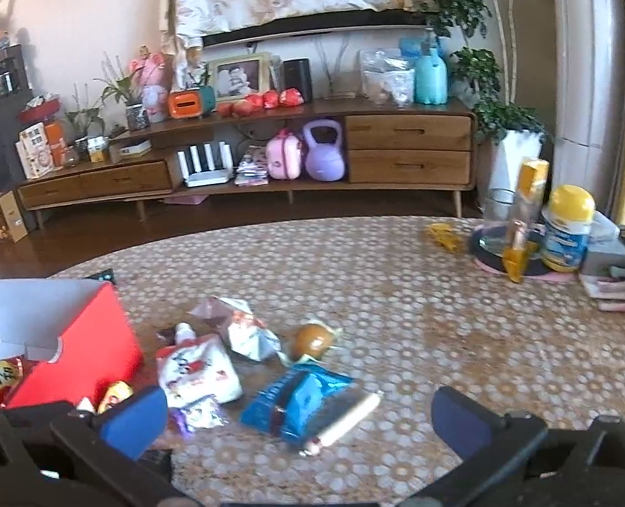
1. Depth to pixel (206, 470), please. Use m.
0.297 meters
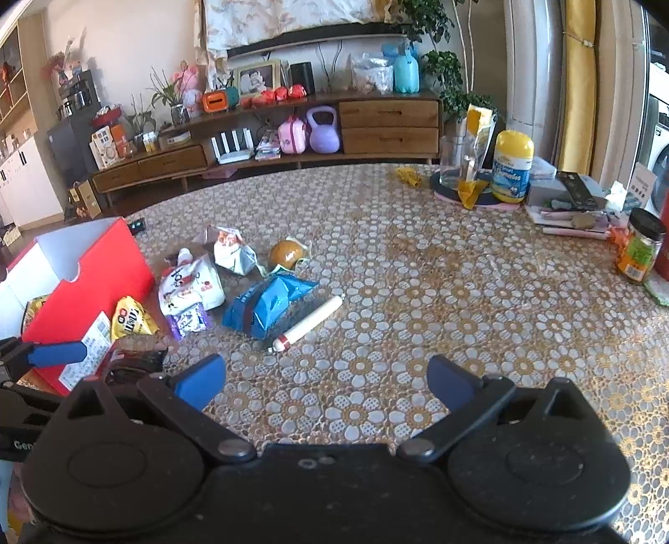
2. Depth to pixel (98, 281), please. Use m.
0.284 meters
